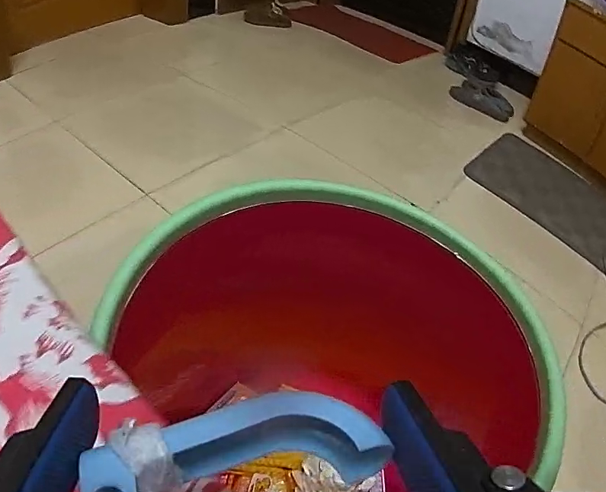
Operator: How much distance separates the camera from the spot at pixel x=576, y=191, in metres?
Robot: 1.442 m.
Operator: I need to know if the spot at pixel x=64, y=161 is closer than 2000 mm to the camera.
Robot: Yes.
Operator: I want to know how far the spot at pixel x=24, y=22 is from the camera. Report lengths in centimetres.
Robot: I'd estimate 155.6 cm.
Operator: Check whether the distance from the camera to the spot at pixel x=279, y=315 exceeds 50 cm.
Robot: No.
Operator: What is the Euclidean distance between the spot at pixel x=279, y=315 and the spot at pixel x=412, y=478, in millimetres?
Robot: Approximately 273 mm.
